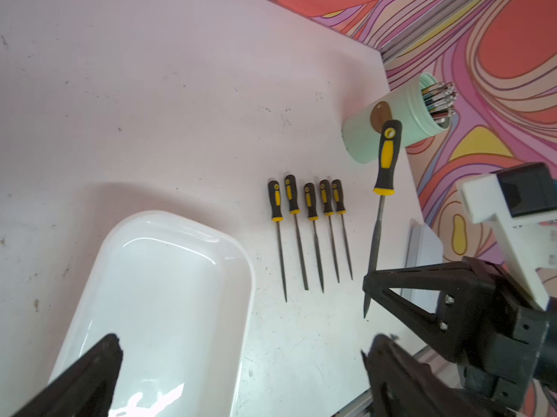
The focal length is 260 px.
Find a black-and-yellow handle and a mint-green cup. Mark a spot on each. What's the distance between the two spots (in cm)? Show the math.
Black-and-yellow handle: at (274, 188), depth ≈ 40.6 cm
Mint-green cup: at (403, 99), depth ≈ 44.1 cm
Offset across the image ≈ 27.0 cm
Depth offset = 44.1 - 40.6 = 3.5 cm
Straight-line distance = sqrt(offset across the image^2 + depth offset^2) = sqrt(27.0^2 + 3.5^2) = 27.2 cm
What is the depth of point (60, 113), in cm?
28.6
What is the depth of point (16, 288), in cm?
23.7
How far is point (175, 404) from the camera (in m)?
0.281
